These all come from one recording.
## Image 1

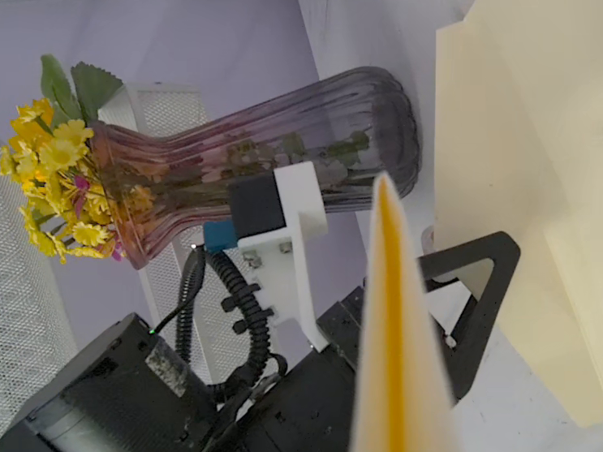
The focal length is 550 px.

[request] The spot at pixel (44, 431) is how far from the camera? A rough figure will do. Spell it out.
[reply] twenty-two centimetres
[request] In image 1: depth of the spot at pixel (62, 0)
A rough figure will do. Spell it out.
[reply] sixty-four centimetres
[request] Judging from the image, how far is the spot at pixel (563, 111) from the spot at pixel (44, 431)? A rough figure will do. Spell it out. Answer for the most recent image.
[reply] twenty-five centimetres
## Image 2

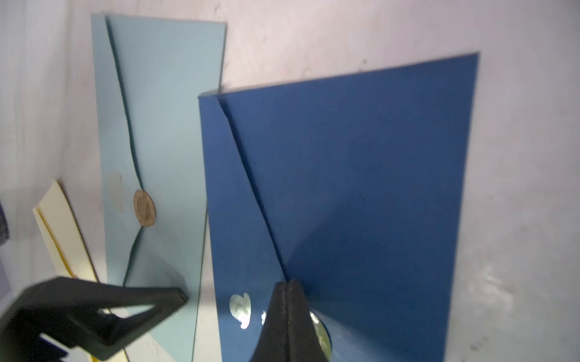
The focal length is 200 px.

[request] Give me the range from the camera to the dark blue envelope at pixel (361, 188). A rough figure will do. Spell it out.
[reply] eight centimetres
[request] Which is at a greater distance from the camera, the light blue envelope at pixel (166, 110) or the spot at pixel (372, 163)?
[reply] the light blue envelope at pixel (166, 110)
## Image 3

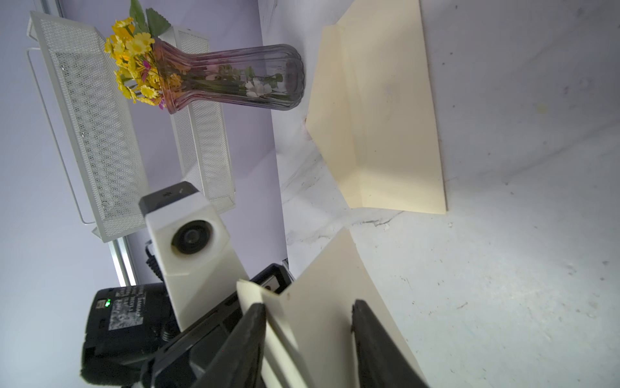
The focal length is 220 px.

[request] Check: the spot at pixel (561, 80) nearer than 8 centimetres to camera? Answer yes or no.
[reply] no
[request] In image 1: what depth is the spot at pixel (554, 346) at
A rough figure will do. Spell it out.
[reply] twenty-seven centimetres
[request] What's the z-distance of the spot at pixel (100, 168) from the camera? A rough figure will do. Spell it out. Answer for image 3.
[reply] forty centimetres
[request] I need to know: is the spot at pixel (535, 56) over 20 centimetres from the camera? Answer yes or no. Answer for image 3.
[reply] no
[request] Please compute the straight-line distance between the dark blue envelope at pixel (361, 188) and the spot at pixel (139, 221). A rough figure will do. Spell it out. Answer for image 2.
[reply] sixteen centimetres
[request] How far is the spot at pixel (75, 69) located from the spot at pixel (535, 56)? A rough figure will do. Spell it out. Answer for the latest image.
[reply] fifty-six centimetres
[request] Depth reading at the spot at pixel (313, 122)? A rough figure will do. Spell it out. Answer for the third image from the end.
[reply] forty-two centimetres
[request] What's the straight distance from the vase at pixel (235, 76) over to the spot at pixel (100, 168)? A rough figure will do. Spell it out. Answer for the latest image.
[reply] thirty centimetres
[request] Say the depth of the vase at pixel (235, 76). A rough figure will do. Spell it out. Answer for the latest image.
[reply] thirty-five centimetres
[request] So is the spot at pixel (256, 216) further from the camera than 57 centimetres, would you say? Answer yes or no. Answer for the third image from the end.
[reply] no
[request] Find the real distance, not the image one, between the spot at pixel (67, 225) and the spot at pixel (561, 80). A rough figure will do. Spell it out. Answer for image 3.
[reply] seventy-six centimetres
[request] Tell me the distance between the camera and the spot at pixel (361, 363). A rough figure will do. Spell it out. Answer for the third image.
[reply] eight centimetres
